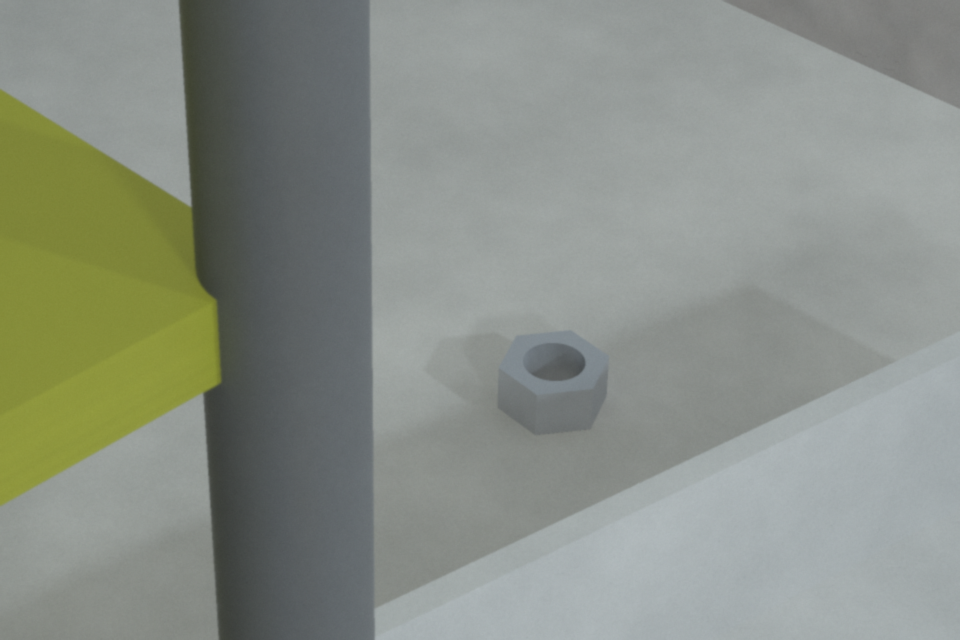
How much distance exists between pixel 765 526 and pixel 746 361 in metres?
0.11

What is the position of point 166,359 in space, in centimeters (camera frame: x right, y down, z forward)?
(-3.8, 0.5, 28.3)

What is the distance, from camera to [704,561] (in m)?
0.53

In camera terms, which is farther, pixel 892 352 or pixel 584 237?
pixel 584 237

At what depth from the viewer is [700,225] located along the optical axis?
0.69 metres

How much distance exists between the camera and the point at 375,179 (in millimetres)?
705

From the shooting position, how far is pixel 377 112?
0.74 meters

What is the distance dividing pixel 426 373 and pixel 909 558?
0.14 meters

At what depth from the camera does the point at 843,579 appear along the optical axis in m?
0.56

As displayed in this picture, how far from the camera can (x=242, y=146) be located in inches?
10.60

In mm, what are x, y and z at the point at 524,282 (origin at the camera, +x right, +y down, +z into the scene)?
(13, -11, 664)

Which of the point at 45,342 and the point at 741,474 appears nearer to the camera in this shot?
the point at 45,342

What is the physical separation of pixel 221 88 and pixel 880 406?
30.1 cm

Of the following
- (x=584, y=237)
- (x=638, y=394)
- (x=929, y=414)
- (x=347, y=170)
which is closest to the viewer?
(x=347, y=170)

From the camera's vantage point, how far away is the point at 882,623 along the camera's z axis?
55.0 cm

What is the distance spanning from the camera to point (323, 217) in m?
0.28

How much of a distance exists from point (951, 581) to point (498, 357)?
0.14 meters
